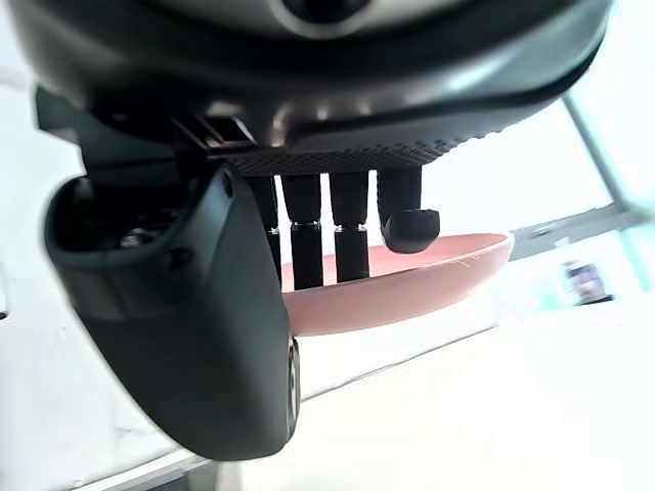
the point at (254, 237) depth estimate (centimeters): 6.5
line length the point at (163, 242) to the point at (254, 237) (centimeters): 2.1
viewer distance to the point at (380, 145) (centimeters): 6.4
